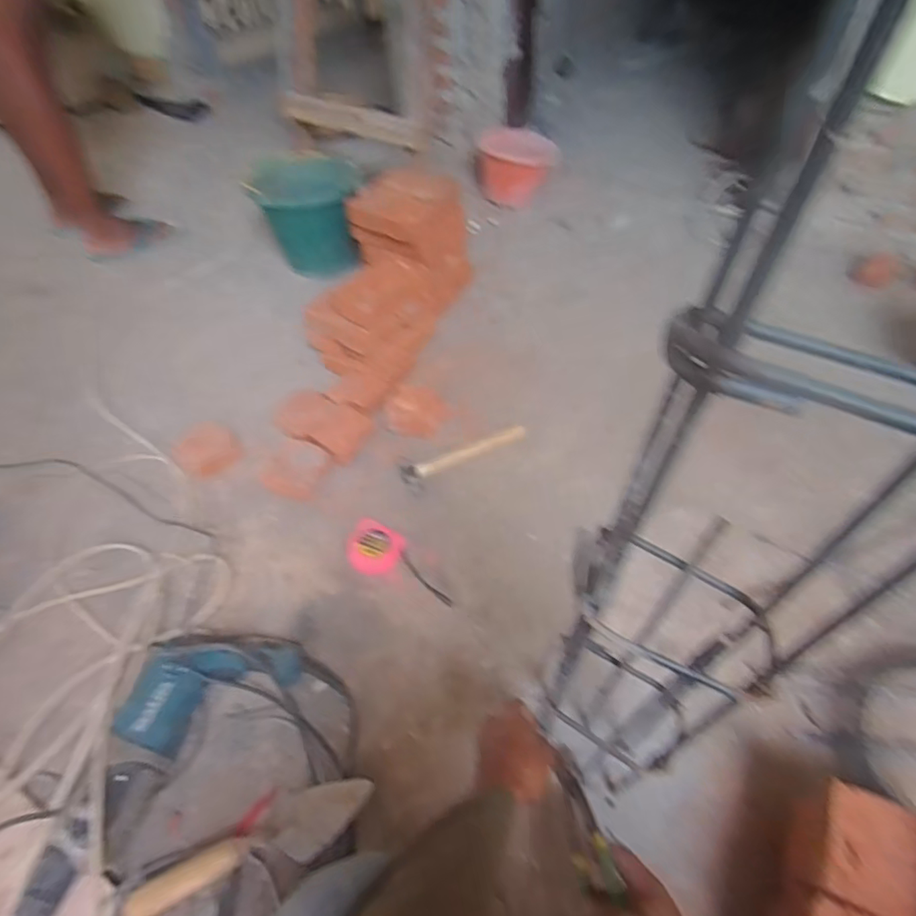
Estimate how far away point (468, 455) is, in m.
1.023
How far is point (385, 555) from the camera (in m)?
0.865
